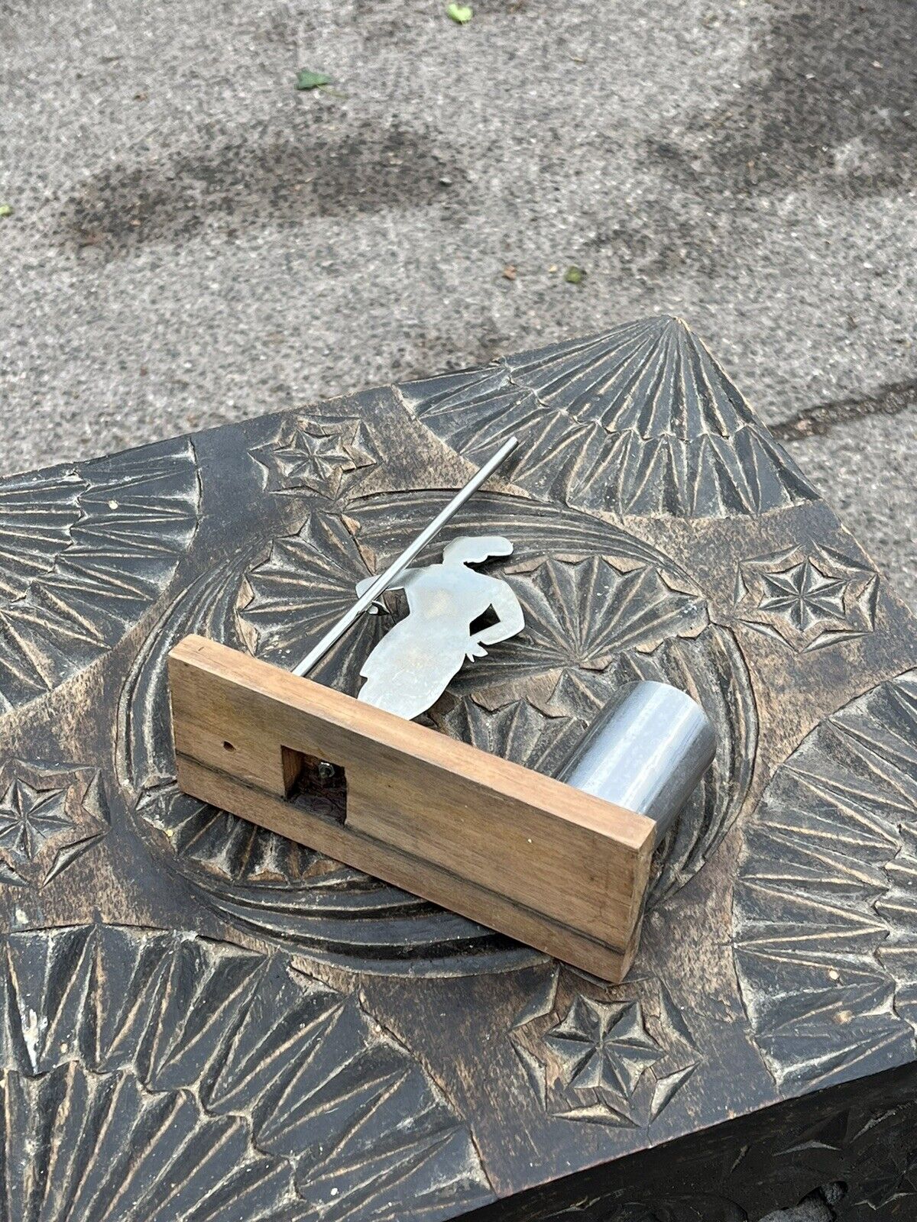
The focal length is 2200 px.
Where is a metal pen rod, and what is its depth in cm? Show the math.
Pixel: (401, 561)
Opposite edges: (296, 674), (516, 439)
Size in the image = sqrt((516 - 296)^2 + (674 - 439)^2) = 322 px
True size: about 12.5 cm
Distance from the camera = focal length * true size / size in the image = 2200 * 12.5 / 322 = 85.4 cm
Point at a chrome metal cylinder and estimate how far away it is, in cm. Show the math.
Pixel: (645, 751)
Opposite edges: (576, 788), (707, 716)
Size in the image = sqrt((707 - 576)^2 + (788 - 716)^2) = 149 px
True size: about 5.3 cm
Distance from the camera = focal length * true size / size in the image = 2200 * 5.3 / 149 = 78.3 cm
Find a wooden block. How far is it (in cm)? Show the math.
Pixel: (415, 806)
Opposite edges: (173, 692), (639, 912)
Size in the image = sqrt((639 - 173)^2 + (912 - 692)^2) = 515 px
True size: about 17.6 cm
Distance from the camera = focal length * true size / size in the image = 2200 * 17.6 / 515 = 75.2 cm
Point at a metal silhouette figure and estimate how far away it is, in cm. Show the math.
Pixel: (440, 626)
Opposite edges: (377, 706), (507, 541)
Size in the image = sqrt((507 - 377)^2 + (706 - 541)^2) = 210 px
True size: about 8.1 cm
Distance from the camera = focal length * true size / size in the image = 2200 * 8.1 / 210 = 84.9 cm
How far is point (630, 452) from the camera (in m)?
0.937
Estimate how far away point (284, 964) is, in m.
0.764
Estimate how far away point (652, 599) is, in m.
0.875
